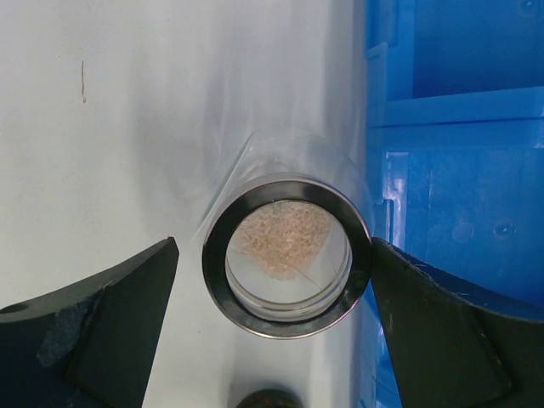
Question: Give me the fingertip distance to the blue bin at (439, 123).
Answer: 93 millimetres.

